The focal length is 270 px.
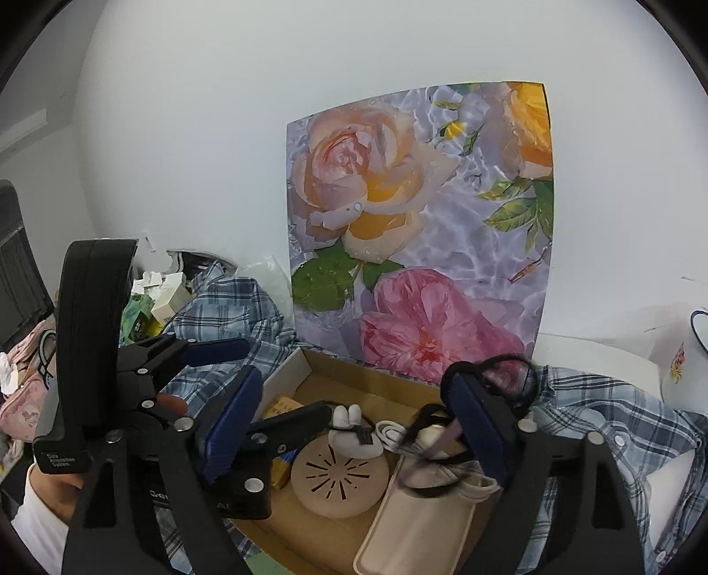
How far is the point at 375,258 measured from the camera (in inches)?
10.79

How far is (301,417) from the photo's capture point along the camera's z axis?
0.124 metres

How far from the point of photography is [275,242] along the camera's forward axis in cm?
45.8

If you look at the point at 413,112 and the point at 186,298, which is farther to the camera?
the point at 186,298

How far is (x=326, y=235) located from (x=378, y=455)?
23.2 centimetres

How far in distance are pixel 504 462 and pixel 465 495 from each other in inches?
5.34

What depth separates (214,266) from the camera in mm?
469

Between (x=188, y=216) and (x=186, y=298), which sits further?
(x=188, y=216)

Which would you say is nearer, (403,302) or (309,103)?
(403,302)

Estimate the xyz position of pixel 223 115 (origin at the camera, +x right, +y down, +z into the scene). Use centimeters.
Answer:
(-22.7, -31.6, 36.0)

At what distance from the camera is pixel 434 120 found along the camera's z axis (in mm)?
200

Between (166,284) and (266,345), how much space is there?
325 millimetres

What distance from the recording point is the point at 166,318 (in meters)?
0.400

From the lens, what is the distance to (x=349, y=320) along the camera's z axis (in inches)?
12.39

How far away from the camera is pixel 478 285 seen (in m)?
0.220

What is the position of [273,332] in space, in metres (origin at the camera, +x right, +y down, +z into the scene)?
(-0.112, 0.052, 0.374)

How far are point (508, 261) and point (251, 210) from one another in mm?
414
